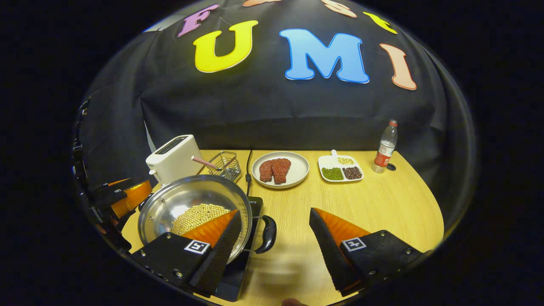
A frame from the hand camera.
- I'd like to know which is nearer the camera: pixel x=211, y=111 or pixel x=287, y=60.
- Pixel x=287, y=60 sits closer.
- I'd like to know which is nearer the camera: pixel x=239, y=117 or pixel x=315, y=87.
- Pixel x=315, y=87 sits closer.
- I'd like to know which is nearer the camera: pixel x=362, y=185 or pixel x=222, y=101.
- Pixel x=362, y=185 sits closer.
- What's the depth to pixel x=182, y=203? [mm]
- Estimated at 261 mm.
